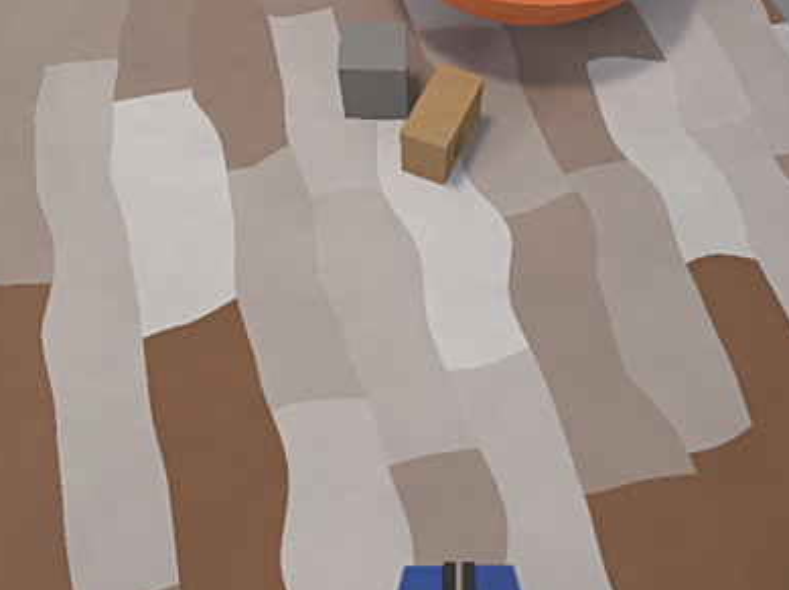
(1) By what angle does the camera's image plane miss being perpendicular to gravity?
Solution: 28 deg
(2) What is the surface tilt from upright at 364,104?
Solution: 0 deg
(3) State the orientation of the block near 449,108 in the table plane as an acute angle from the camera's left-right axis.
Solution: 65 deg
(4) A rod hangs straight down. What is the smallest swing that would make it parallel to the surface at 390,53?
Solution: 90 deg
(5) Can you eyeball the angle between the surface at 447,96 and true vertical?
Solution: 90 deg
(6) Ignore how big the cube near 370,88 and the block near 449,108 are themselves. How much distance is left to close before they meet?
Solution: 0.014 meters
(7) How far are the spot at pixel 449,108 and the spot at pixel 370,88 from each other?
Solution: 0.056 meters
